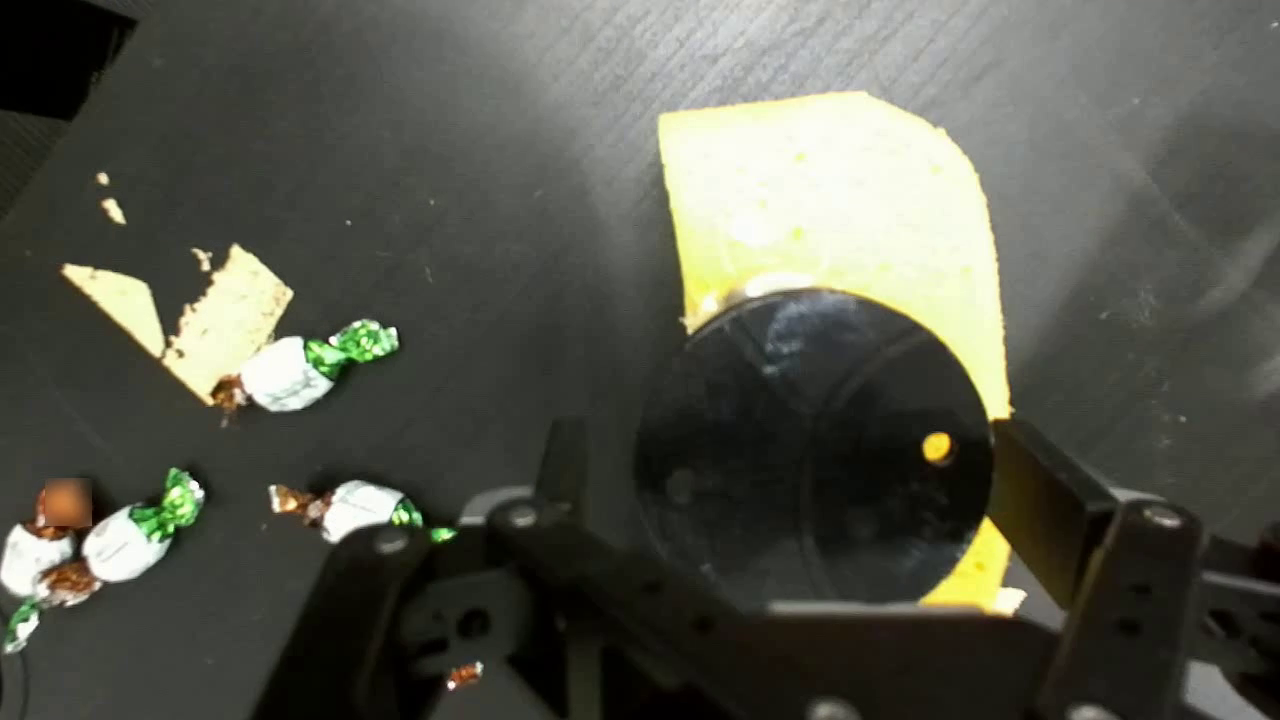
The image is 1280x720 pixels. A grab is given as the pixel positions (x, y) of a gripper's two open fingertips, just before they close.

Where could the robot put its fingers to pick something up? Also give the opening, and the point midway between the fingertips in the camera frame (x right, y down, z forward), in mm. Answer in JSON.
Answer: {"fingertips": [[258, 287], [365, 440]], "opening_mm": 58, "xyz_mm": [-106, 1, 233]}

